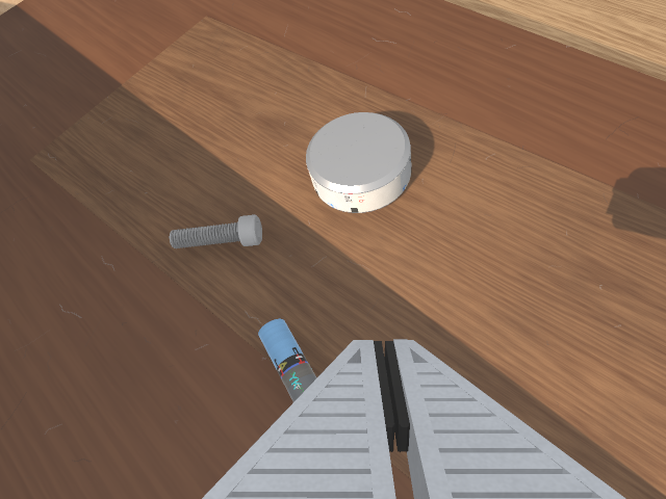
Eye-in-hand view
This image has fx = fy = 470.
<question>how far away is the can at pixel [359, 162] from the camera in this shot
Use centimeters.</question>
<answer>37.0 centimeters</answer>
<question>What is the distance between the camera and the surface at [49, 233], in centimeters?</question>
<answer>43.9 centimeters</answer>
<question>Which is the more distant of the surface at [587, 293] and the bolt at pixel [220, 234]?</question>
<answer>The bolt at pixel [220, 234]</answer>
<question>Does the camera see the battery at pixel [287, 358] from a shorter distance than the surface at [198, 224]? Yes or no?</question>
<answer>Yes</answer>
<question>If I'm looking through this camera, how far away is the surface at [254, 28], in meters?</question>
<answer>0.543 meters</answer>
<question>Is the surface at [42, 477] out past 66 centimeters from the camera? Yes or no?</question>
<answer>No</answer>
